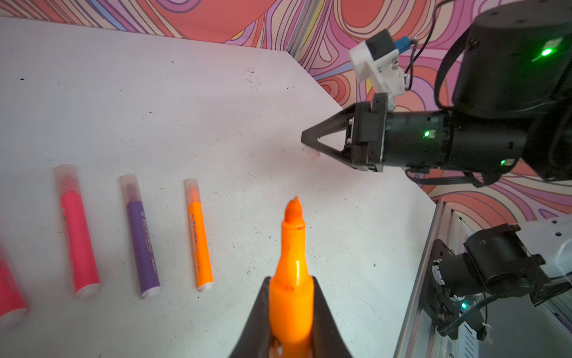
Depth to the uncapped orange pen at pixel [292, 245], please.
A. 16.2 centimeters
B. 10.6 centimeters
C. 6.9 centimeters
D. 24.9 centimeters
Answer:
C.
The point at [441, 291] — depth?
A. 122.9 centimeters
B. 53.7 centimeters
C. 35.4 centimeters
D. 81.2 centimeters
Answer:
C.
What's the depth of the point at [50, 28] in this frame?
A. 32.7 centimeters
B. 71.8 centimeters
C. 22.1 centimeters
D. 48.5 centimeters
Answer:
A.
Say which is more distant from the camera: the point at [61, 347] or the point at [442, 276].
A. the point at [61, 347]
B. the point at [442, 276]
Answer:
B.
